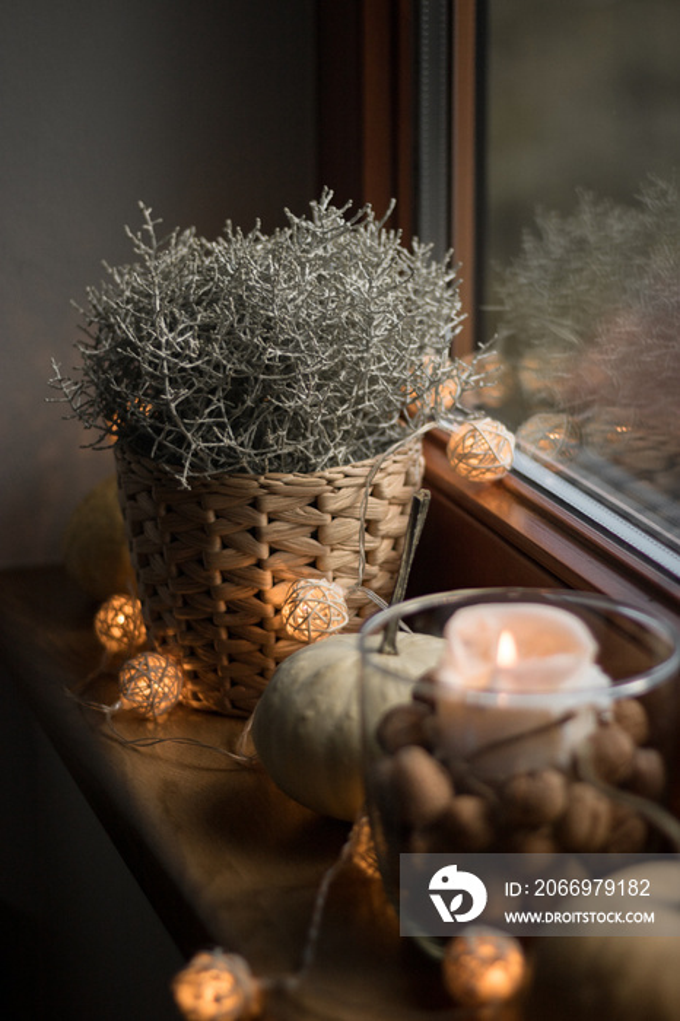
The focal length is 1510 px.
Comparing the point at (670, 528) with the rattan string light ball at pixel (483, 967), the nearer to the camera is the rattan string light ball at pixel (483, 967).
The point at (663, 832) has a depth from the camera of 64.4 cm.
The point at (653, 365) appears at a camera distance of 85.9 cm.
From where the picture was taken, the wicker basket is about 85.4 cm away.
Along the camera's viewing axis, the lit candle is 63.4 cm out.
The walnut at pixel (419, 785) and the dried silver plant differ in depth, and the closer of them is the walnut.
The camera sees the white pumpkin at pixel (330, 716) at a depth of 76.1 cm.
